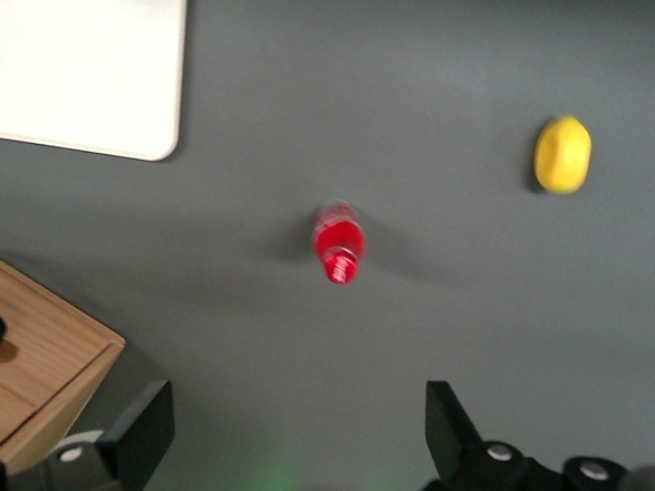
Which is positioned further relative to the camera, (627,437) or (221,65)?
(627,437)

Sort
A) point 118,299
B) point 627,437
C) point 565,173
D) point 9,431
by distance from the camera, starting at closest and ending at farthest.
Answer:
point 9,431, point 565,173, point 118,299, point 627,437

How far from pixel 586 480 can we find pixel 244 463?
663mm

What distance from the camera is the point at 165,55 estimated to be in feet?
1.621

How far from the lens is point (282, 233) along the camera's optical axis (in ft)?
1.817

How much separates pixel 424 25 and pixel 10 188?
54.9cm

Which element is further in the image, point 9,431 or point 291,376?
point 291,376

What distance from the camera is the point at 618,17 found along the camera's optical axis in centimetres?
48.2

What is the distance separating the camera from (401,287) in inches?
22.56

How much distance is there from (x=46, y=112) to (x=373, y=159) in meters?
0.402

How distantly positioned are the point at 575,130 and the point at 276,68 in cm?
34.5

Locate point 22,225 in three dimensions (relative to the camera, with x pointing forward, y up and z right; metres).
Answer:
(0.554, 0.026, -0.401)

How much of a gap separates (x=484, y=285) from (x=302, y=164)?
28.6cm

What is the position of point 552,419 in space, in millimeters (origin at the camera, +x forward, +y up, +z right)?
(629, -253, 329)

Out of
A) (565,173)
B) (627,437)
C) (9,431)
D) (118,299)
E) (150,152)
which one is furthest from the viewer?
(627,437)

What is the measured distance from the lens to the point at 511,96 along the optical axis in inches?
19.90

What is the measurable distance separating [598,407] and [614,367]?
67 millimetres

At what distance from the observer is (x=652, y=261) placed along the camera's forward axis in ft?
1.840

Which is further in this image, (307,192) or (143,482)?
(307,192)

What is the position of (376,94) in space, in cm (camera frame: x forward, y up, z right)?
(50.5, 17.8, 5.8)

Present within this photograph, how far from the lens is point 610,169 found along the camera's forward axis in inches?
20.80

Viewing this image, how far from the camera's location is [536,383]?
0.612m

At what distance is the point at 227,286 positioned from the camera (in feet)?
1.886
